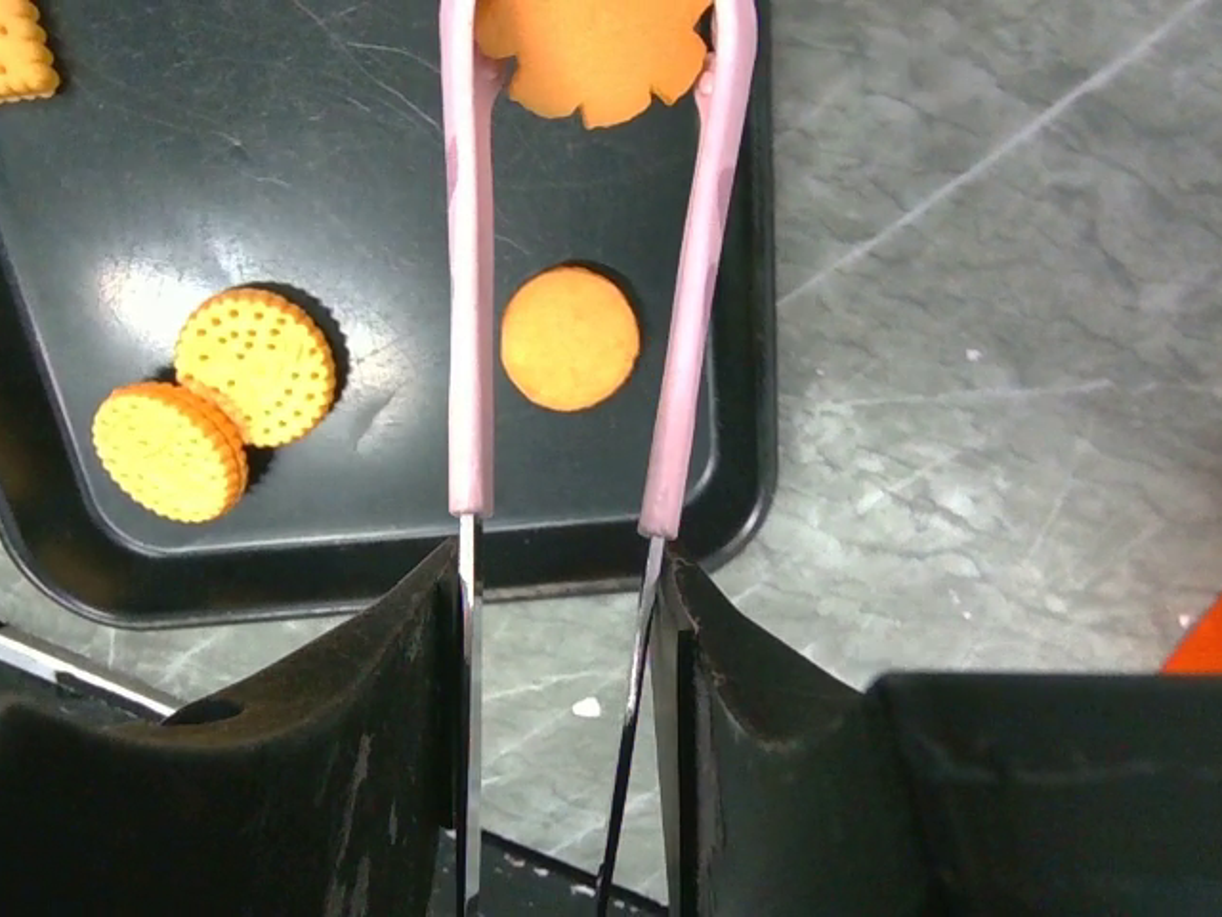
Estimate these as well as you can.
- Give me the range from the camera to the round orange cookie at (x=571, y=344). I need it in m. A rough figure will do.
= 0.25
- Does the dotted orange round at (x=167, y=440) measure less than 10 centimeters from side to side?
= yes
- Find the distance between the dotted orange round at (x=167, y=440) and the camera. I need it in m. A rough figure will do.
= 0.25
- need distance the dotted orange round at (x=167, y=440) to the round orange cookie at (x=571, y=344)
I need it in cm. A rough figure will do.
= 12
